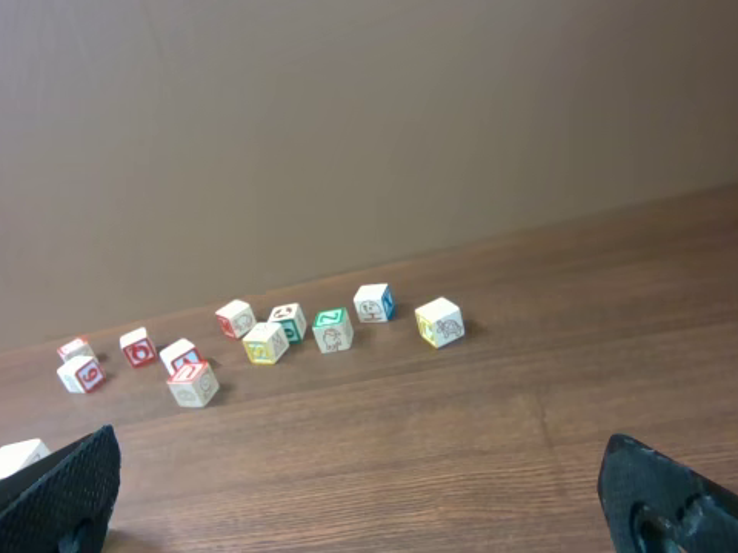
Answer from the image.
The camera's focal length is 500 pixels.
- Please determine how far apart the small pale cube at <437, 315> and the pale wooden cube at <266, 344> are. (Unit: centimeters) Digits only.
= 16.8
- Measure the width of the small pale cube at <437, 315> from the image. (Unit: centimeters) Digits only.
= 4.2
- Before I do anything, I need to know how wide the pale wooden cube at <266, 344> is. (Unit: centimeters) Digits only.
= 4.4
